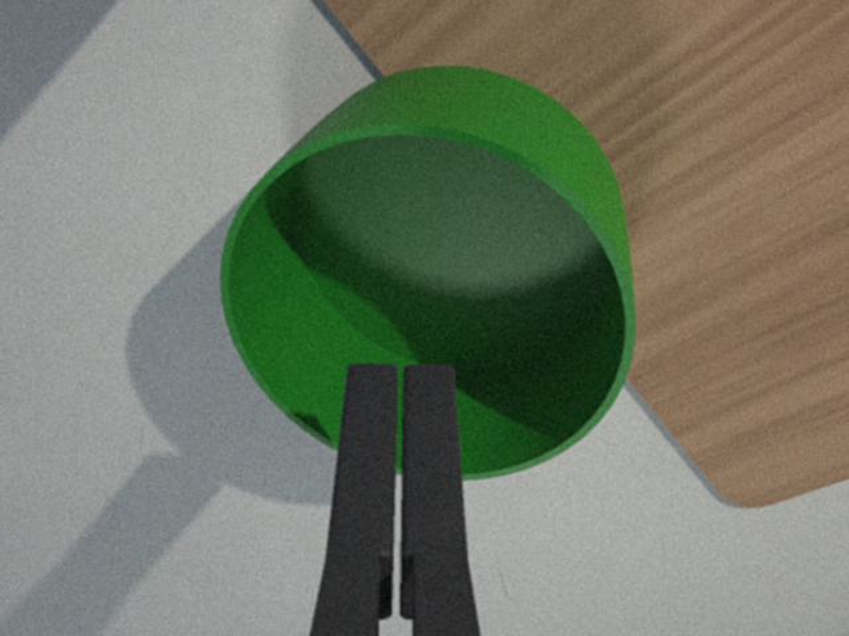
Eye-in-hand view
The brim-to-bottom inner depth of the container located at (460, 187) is 4.2 cm.
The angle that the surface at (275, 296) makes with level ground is 89°.
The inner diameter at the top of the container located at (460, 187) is 8.7 cm.
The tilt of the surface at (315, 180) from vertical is 90°.
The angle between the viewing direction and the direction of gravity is 35°.
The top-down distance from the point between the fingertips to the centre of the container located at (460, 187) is 0.4 cm.
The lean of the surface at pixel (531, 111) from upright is 1°.
